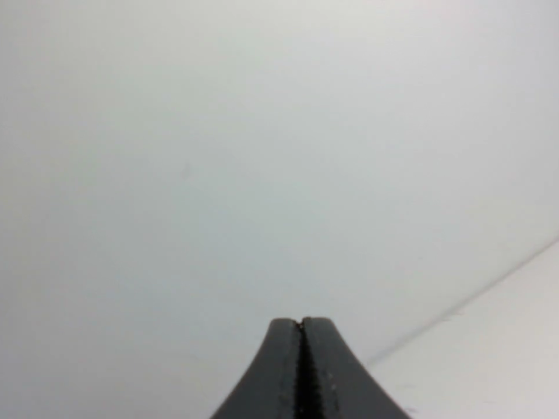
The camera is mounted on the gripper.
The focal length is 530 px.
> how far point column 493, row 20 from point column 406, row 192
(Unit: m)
0.253m.
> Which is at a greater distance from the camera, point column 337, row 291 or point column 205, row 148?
Point column 337, row 291.
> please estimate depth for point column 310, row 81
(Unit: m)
0.622m.
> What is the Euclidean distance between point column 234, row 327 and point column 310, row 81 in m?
0.307m.
